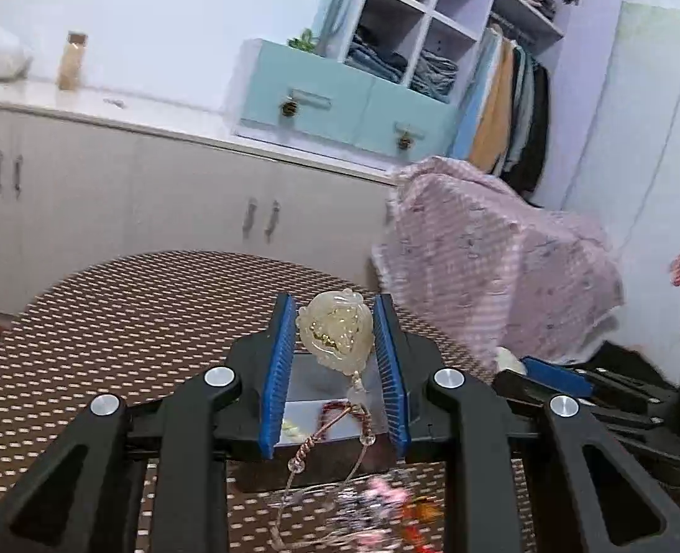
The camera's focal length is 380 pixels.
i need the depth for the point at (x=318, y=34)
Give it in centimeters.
101.2 centimeters
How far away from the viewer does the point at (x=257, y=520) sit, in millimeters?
228 millimeters
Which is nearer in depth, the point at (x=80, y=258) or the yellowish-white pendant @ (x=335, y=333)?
The yellowish-white pendant @ (x=335, y=333)
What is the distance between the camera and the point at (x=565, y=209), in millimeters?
1383 millimeters
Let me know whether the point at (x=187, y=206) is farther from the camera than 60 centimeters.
Yep
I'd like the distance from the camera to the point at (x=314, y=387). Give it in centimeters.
33.9 centimeters
